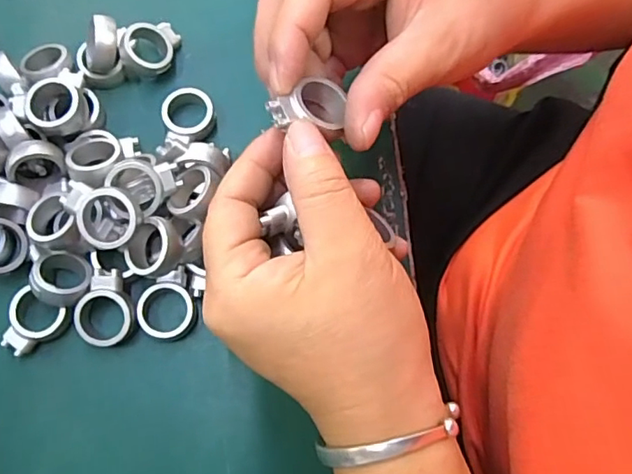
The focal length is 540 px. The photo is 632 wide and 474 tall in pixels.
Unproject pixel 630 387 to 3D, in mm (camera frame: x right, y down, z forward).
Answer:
(89, 43, 166)

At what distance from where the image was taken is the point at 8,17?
0.920 ft

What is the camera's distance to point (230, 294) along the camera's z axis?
17.6 cm

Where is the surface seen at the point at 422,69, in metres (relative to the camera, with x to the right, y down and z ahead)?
(0.039, -0.063, 0.210)

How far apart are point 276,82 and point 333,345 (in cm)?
9.8

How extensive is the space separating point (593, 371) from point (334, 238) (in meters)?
0.089

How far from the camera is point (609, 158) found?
224mm

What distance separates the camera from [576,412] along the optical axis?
0.176 m

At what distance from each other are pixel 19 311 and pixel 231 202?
0.121 metres

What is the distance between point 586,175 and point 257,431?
174 mm

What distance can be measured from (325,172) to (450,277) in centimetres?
19.4

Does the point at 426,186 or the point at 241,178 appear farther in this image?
the point at 426,186

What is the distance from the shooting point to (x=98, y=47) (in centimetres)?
25.3

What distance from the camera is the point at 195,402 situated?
0.778 ft

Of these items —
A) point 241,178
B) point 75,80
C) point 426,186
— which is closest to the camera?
point 241,178

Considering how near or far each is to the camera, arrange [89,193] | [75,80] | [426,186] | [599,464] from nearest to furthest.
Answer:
[599,464], [89,193], [75,80], [426,186]

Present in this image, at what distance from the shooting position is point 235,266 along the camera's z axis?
179mm

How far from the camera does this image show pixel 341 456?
18.0cm

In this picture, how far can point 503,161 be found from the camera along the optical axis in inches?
15.27

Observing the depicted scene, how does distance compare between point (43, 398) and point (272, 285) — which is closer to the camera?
point (272, 285)

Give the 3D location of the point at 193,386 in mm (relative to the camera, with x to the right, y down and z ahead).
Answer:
(-56, 68, 239)

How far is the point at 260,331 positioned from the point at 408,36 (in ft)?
0.407

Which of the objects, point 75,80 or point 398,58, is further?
point 75,80
